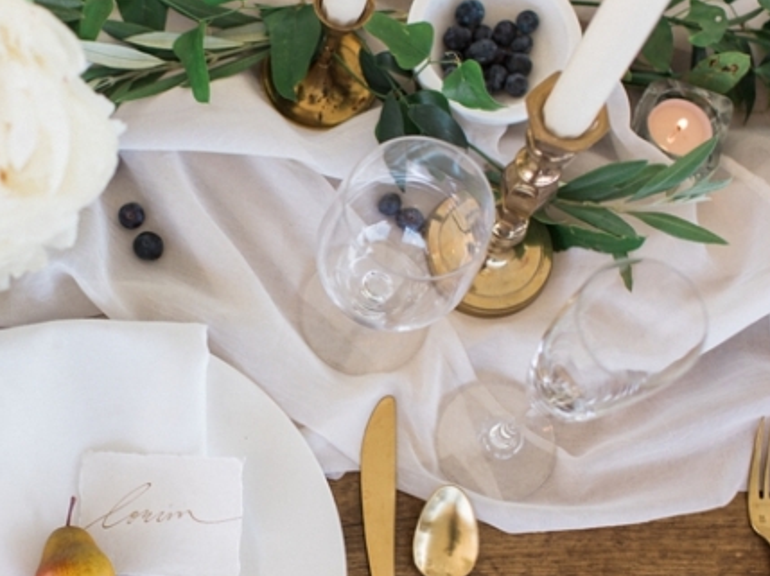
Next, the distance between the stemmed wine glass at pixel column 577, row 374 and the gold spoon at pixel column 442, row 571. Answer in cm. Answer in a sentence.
The distance of the stemmed wine glass at pixel column 577, row 374 from the gold spoon at pixel column 442, row 571 is about 13.1 cm.
